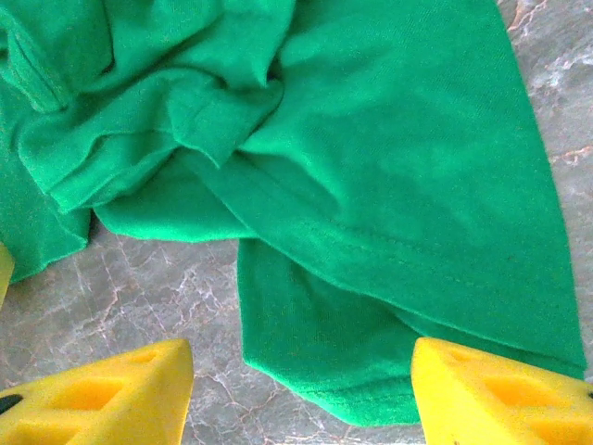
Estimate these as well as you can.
spatial distance the surface at (240, 83) to the surface at (532, 19) ... 10.4 cm.
the surface at (336, 82) depth estimate ... 13.9 cm.
z offset the surface at (168, 311) from the surface at (351, 51) ... 3.3 cm.
the surface at (532, 19)-to-surface at (169, 108) depth gap ... 2.6 cm.
